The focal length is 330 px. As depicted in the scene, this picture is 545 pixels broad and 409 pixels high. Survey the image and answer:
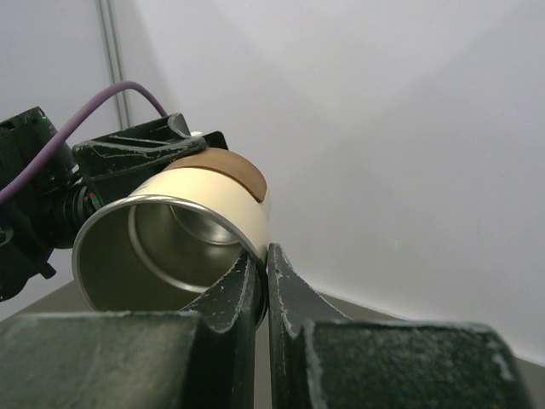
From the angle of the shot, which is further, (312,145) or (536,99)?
(312,145)

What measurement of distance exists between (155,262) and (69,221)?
137 millimetres

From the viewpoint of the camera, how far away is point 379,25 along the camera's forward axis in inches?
23.34

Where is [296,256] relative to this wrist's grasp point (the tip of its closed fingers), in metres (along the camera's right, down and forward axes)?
(0.066, 0.105, 0.710)

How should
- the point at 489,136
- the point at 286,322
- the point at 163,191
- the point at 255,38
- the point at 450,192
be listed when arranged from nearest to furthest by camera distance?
1. the point at 286,322
2. the point at 163,191
3. the point at 489,136
4. the point at 450,192
5. the point at 255,38

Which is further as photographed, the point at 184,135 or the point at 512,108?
the point at 512,108

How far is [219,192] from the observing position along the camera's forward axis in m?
0.14

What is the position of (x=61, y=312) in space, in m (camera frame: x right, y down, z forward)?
(-0.481, 0.240, 0.753)

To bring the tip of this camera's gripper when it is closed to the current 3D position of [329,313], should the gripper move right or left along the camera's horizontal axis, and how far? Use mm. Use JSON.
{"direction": "right", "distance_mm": 17}

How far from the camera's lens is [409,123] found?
62.6cm

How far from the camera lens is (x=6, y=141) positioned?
0.23 meters

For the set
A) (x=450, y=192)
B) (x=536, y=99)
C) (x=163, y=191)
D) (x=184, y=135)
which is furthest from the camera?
(x=450, y=192)

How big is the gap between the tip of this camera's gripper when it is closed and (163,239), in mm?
61

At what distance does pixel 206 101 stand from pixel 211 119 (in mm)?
44

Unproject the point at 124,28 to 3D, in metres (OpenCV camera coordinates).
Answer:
(-0.385, -0.466, 0.860)

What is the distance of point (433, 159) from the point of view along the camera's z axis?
0.63 meters

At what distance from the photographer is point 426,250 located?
2.281ft

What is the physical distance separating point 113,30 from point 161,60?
0.16 m

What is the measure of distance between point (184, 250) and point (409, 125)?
1.861 ft

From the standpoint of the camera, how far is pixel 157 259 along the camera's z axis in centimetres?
17.4

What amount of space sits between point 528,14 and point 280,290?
0.64 meters

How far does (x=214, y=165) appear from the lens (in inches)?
6.21

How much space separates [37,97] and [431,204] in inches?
35.25

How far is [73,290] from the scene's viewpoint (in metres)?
0.82

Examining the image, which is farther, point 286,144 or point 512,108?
point 286,144

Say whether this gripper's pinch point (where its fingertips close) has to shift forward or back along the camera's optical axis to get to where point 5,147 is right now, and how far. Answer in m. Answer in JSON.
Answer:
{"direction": "forward", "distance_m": 0.087}

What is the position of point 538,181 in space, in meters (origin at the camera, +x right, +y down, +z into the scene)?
(0.454, -0.045, 0.562)
